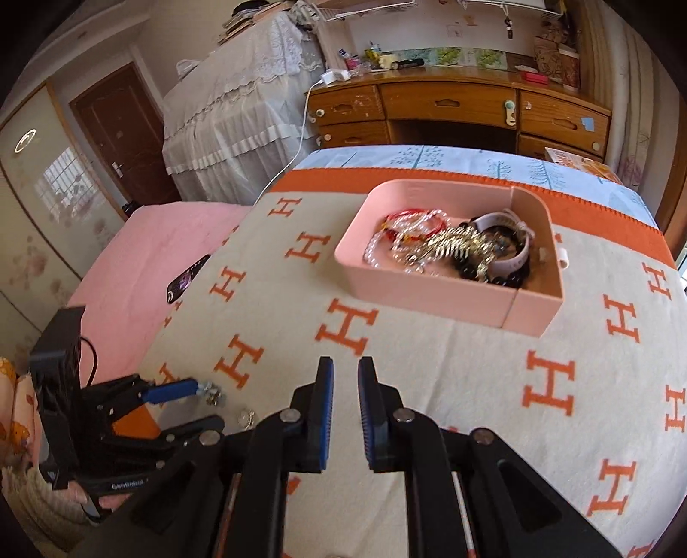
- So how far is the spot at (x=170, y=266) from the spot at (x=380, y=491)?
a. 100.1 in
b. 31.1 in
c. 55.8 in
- b.
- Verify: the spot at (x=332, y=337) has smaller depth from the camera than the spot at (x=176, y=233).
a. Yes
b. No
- a.
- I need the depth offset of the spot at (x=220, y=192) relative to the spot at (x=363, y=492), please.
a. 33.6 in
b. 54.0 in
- b.
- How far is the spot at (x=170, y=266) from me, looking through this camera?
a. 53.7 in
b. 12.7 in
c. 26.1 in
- c.
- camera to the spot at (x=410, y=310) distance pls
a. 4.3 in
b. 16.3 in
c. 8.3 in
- c.
